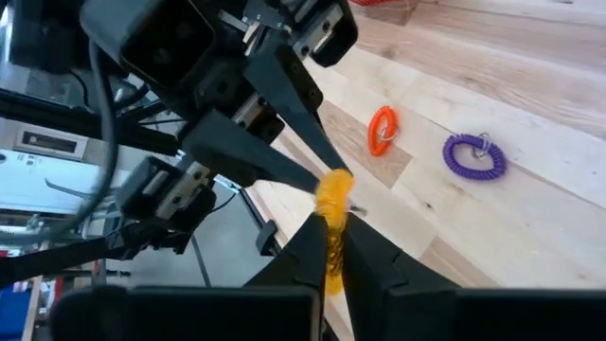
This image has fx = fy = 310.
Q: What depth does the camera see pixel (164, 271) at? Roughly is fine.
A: 316 centimetres
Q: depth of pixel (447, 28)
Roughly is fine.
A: 35 centimetres
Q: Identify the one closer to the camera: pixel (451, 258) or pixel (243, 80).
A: pixel (243, 80)
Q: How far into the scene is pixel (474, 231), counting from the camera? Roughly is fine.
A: 28 centimetres
